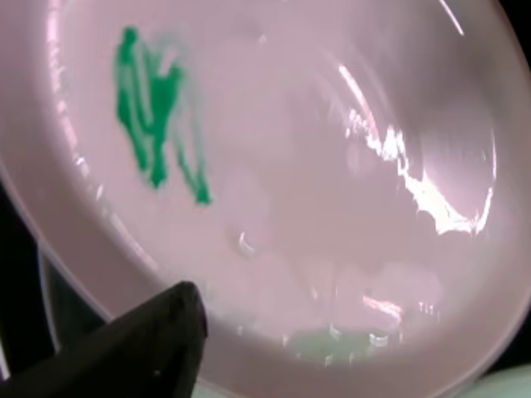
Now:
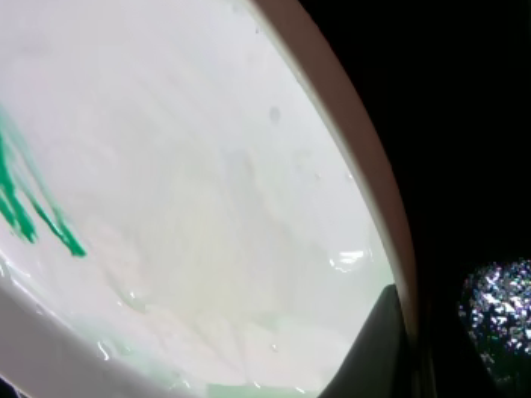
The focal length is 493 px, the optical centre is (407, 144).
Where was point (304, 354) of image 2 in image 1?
[357, 284]
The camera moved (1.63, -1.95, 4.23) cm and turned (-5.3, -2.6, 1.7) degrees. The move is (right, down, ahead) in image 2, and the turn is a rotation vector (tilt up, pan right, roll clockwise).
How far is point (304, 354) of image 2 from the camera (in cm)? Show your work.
Match in image 1: (357, 284)
Lens distortion: small
Without the rotation = (357, 284) rotated by (5.3, 2.6, -1.7) degrees = (384, 237)
Shift in y = 237 − 354 = -117 px
Pixels from centre = 237 − 144 = 93 px
Depth = (focal length × move down − pixels from centre × move ahead) / shift = (493 × (-1.95) − 93 × 4.23) / (-117) = (-961.35 − 393.39) / (-117) = -1354.74 / (-117) = 11.6 cm
